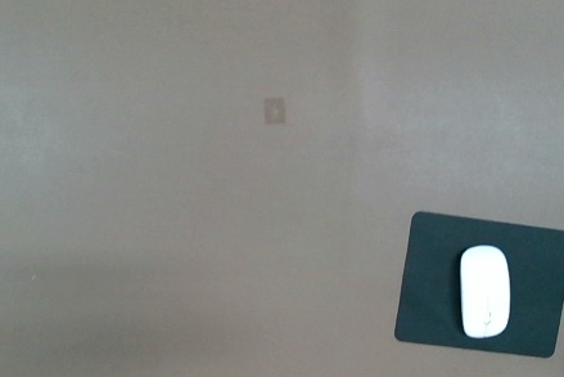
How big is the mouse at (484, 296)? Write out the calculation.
True span ≈ 11.2 cm
Edge pixels: (484, 245), (484, 337)
Apparent span = 337 - 245 = 92 px
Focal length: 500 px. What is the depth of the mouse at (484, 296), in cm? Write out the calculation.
Depth = focal length * true span / apparent span = 500 * 11.2 / 92 = 60.9 cm
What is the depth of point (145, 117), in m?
0.575
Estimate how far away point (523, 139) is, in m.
0.597
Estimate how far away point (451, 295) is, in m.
0.613
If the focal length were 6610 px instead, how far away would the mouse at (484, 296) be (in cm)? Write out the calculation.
Depth = focal length * true span / apparent span = 6610 * 11.2 / 92 = 804.7 cm
